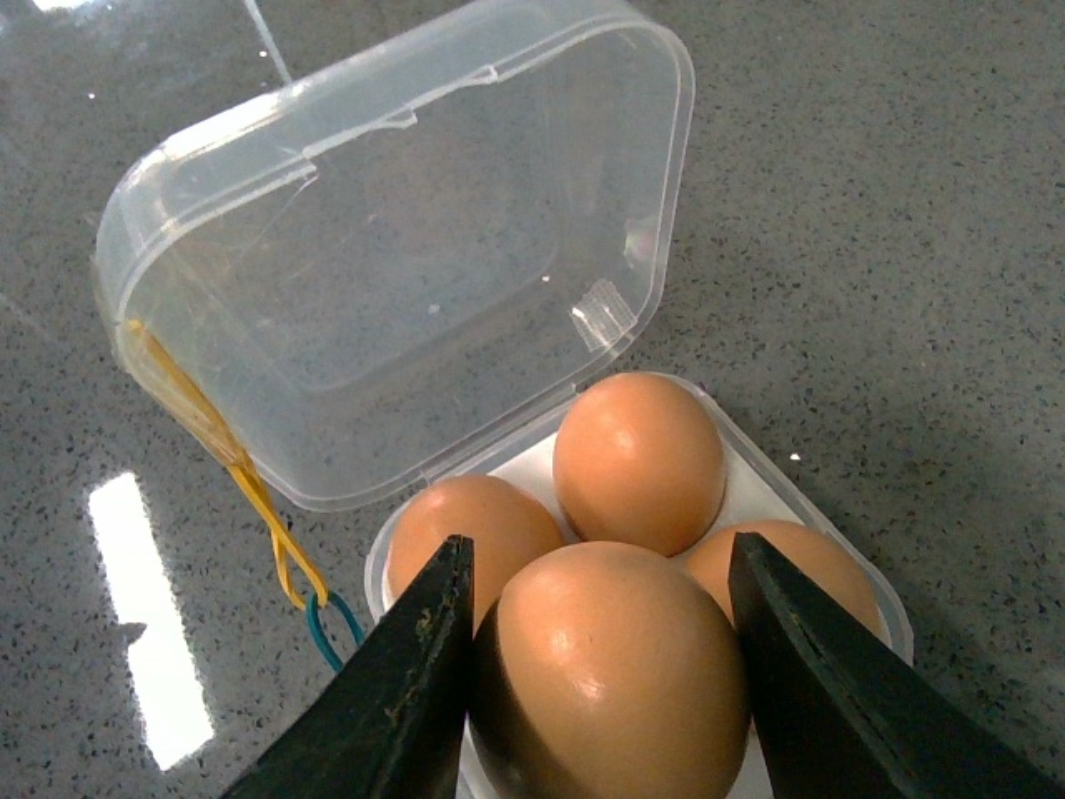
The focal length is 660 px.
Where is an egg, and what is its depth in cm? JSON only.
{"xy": [611, 686], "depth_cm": 7.8}
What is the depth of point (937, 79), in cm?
29.5
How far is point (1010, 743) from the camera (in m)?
0.155
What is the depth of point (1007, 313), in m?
0.221
